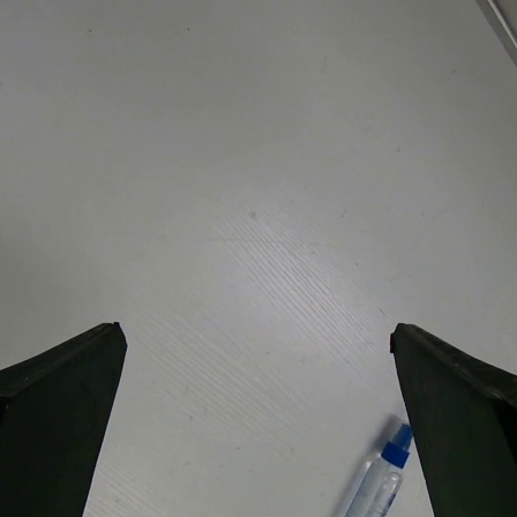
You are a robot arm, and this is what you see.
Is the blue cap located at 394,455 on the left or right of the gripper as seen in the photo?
Right.

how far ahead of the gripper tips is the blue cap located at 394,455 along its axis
2.5 inches.

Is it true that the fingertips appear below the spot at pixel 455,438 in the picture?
No.

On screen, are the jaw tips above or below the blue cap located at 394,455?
Above.

